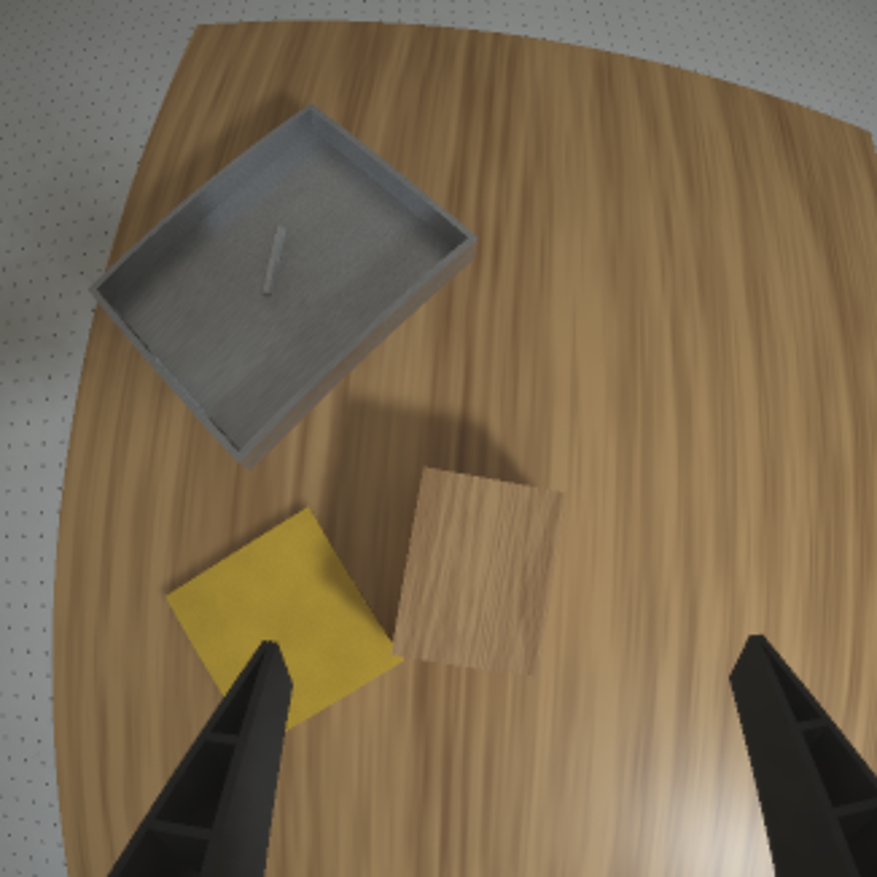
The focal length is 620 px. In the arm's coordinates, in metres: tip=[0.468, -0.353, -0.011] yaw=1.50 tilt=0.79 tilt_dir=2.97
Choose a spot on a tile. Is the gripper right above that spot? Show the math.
Tile: pixel (291, 609)
Going straight down, the gripper lands at: (479, 632)
Offset right in the image ≈ -0.071 m
Offset up in the image ≈ 0.005 m
Image right, in the arm's axes = (cos(yaw), sin(yaw)) = (cos(1.50), sin(1.50)) = (0.071, 0.997)
Image up, in the arm's axes = (-sin(yaw), cos(yaw)) = (-0.997, 0.071)
Move = offset right · image right + offset up · image up = -0.071 · (0.071, 0.997) + 0.005 · (-0.997, 0.071) = (-0.010, -0.070) m
New position = tip + move = (0.468, -0.353) + (-0.010, -0.070) = (0.458, -0.423) m
Distance to move = √((-0.010)² + (-0.070)²) = 0.071 m
Lined up (within 0.02 m)? 0.071 ≥ 0.02, so no
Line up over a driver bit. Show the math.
Driver bit: pixel (273, 262)
Going straight down, the gripper lands at: (479, 632)
Offset right in the image ≈ -0.088 m
Offset up in the image ≈ 0.151 m
Image right, in the arm's axes = (cos(yaw), sin(yaw)) = (cos(1.50), sin(1.50)) = (0.071, 0.997)
Image up, in the arm's axes = (-sin(yaw), cos(yaw)) = (-0.997, 0.071)
Move = offset right · image right + offset up · image up = -0.088 · (0.071, 0.997) + 0.151 · (-0.997, 0.071) = (-0.157, -0.077) m
New position = tip + move = (0.468, -0.353) + (-0.157, -0.077) = (0.311, -0.430) m
Distance to move = √((-0.157)² + (-0.077)²) = 0.175 m
Lined up to begin with (within 0.02 m)? 0.175 ≥ 0.02, so no
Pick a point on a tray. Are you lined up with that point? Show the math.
Tray: pixel (318, 278)
Going straight down, the gripper lands at: (479, 632)
Offset right in the image ≈ -0.067 m
Offset up in the image ≈ 0.145 m
Image right, in the arm's axes = (cos(yaw), sin(yaw)) = (cos(1.50), sin(1.50)) = (0.071, 0.997)
Image up, in the arm's axes = (-sin(yaw), cos(yaw)) = (-0.997, 0.071)
Move = offset right · image right + offset up · image up = -0.067 · (0.071, 0.997) + 0.145 · (-0.997, 0.071) = (-0.149, -0.057) m
New position = tip + move = (0.468, -0.353) + (-0.149, -0.057) = (0.319, -0.410) m
Distance to move = √((-0.149)² + (-0.057)²) = 0.160 m
Lined up (within 0.02 m)? 0.160 ≥ 0.02, so no
